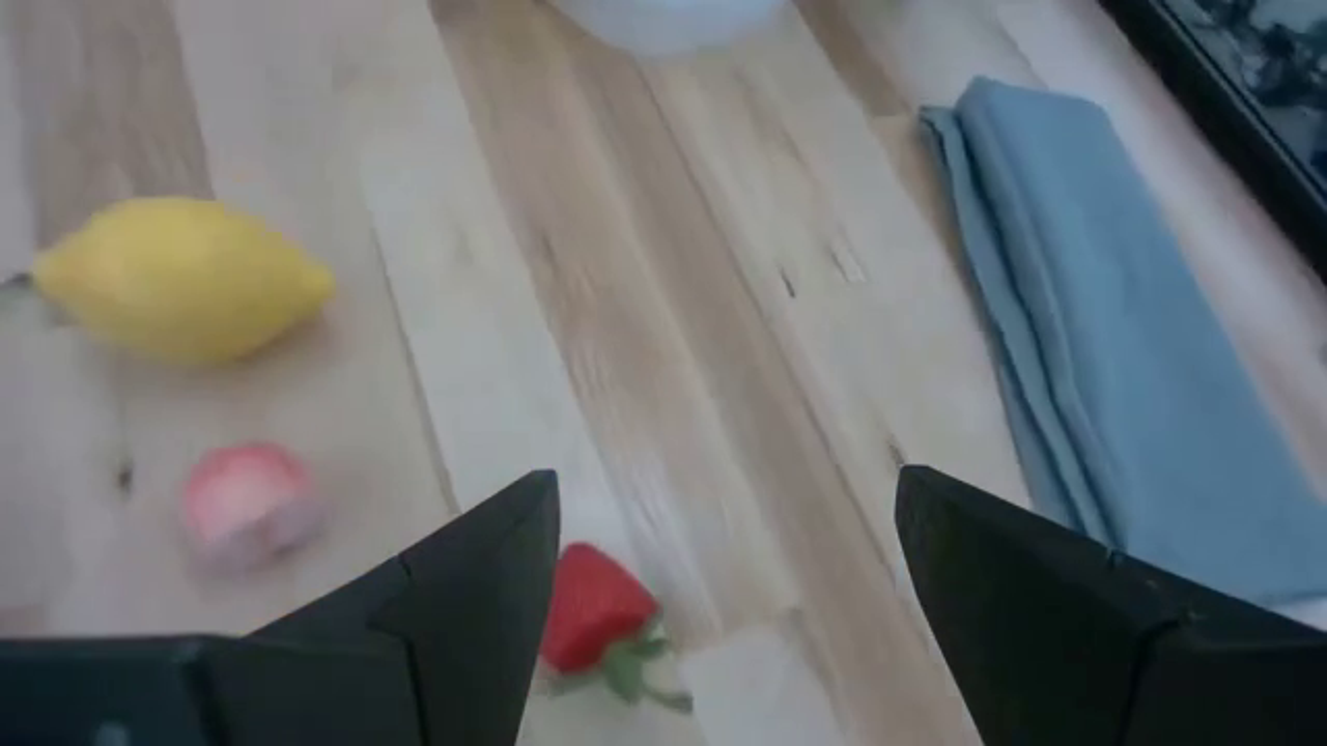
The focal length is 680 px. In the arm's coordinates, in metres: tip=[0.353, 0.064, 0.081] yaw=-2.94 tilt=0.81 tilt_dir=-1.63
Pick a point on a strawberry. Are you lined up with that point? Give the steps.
Strawberry: pixel (598, 610)
Where the gripper would land if lowered vertically: (631, 561)
Gap right in the image ≈ -0.009 m
Gap up in the image ≈ -0.013 m
Image right, in the arm's axes = (cos(yaw), sin(yaw)) = (cos(-2.94), sin(-2.94)) = (-0.980, -0.200)
Image up, in the arm's axes = (-sin(yaw), cos(yaw)) = (0.200, -0.980)
Move = gap right × image right + gap up × image up = -0.009 × (-0.980, -0.200) + (-0.013) × (0.200, -0.980) = (0.006, 0.015) m
Target = tip + move = (0.353, 0.064) + (0.006, 0.015) = (0.359, 0.079) m
Length of the move = √(0.006² + 0.015²) = 0.016 m
Lined up (within 0.02 m)? 0.016 < 0.02, so yes
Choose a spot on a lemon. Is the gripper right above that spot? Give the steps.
Lemon: pixel (179, 280)
Where the gripper would land if lowered vertically: (631, 561)
Gap right in the image ≈ -0.116 m
Gap up in the image ≈ 0.058 m
Image right, in the arm's axes = (cos(yaw), sin(yaw)) = (cos(-2.94), sin(-2.94)) = (-0.980, -0.200)
Image up, in the arm's axes = (-sin(yaw), cos(yaw)) = (0.200, -0.980)
Move = gap right × image right + gap up × image up = -0.116 × (-0.980, -0.200) + 0.058 × (0.200, -0.980) = (0.125, -0.034) m
Target = tip + move = (0.353, 0.064) + (0.125, -0.034) = (0.478, 0.030) m
Length of the move = √(0.125² + (-0.034)²) = 0.130 m
Lined up (within 0.02 m)? 0.130 ≥ 0.02, so no
